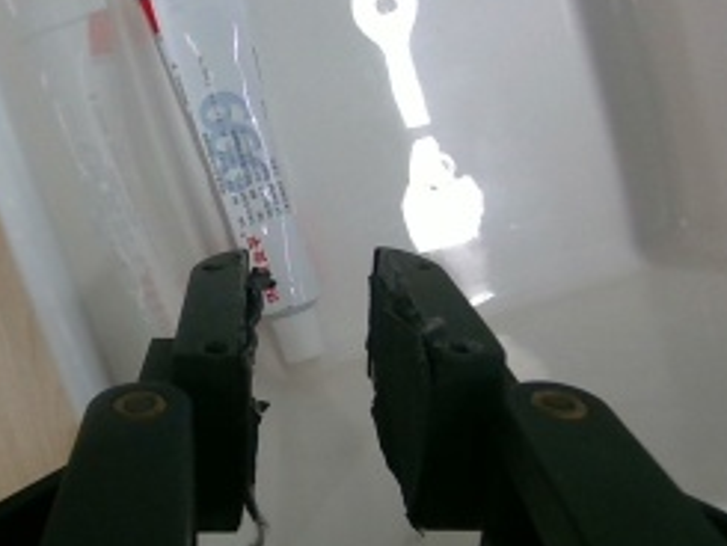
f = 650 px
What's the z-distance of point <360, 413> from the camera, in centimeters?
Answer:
22.3
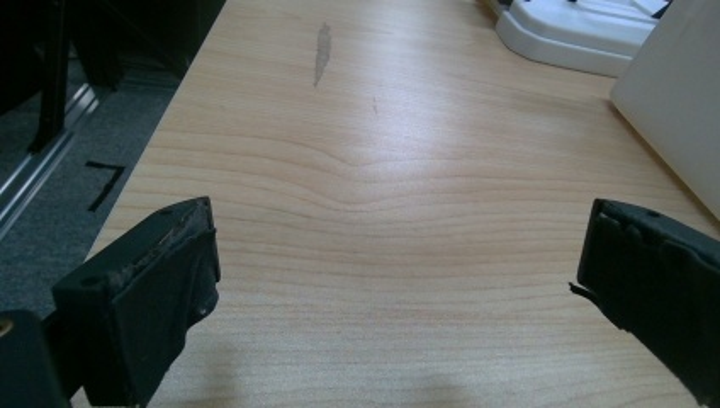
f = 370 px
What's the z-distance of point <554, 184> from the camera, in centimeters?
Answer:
19.0
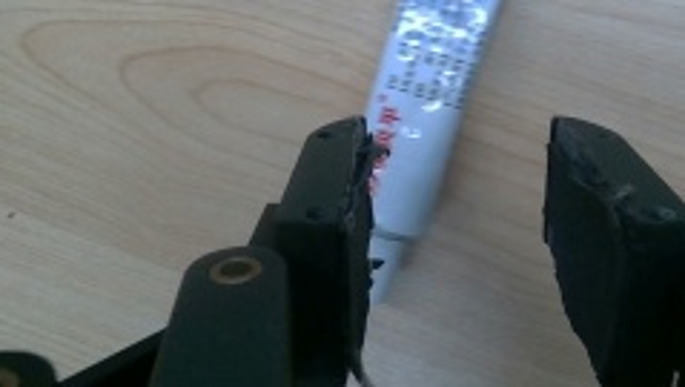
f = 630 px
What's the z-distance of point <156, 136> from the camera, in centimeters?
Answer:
16.4
